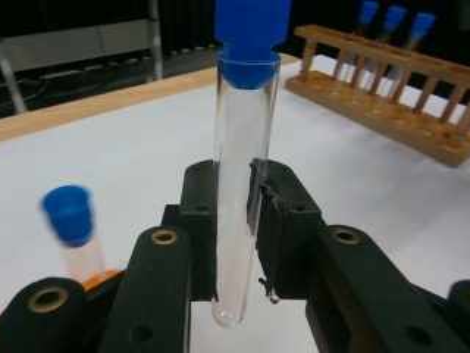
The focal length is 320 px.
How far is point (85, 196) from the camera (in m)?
0.113
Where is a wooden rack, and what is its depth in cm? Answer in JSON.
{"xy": [444, 140], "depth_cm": 34.5}
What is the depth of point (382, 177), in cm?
31.5
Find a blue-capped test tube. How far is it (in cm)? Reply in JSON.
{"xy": [246, 130], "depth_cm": 6.9}
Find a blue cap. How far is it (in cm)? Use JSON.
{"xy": [66, 200], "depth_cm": 11.2}
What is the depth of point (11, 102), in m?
1.766
